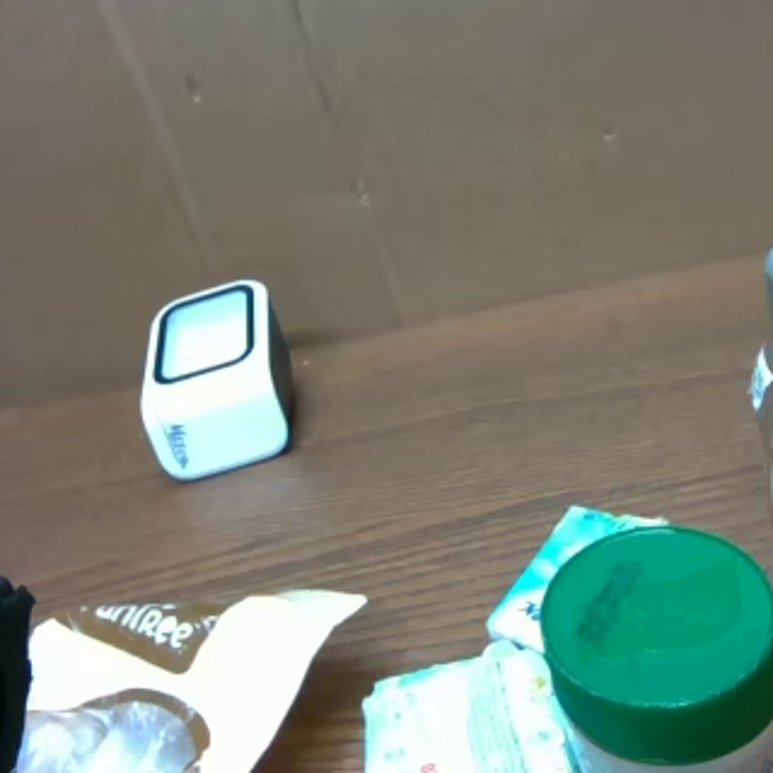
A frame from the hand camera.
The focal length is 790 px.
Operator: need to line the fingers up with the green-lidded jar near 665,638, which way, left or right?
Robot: The green-lidded jar near 665,638? right.
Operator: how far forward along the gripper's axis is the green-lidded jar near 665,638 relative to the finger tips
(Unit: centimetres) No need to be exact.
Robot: About 8 centimetres, forward only.
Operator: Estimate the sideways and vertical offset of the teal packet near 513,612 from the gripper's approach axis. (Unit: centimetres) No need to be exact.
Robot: It's 3 centimetres right and 16 centimetres down.
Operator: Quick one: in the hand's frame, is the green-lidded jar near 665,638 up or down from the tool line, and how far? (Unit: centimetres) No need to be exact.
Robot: Move the gripper 9 centimetres down.
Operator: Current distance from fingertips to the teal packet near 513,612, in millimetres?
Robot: roughly 227 millimetres
